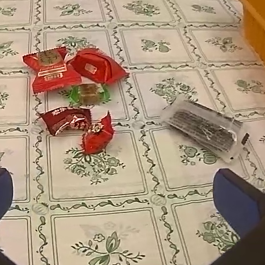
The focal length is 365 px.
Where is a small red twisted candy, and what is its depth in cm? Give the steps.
Position in the image: (99, 137)
Edges: (83, 152), (112, 123)
Size in pixels = √((112 − 83)² + (152 − 123)²) = 41 px
Physical size ≈ 3.7 cm
Distance from the camera = focal length × physical size / size in pixels = 365 × 3.7 / 41 = 32.9 cm
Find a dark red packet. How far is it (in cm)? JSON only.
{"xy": [67, 119], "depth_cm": 33.7}
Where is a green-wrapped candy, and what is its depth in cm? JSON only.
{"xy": [89, 94], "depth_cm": 37.1}
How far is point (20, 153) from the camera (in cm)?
32.2
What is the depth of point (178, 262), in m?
0.255
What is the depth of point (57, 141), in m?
0.338
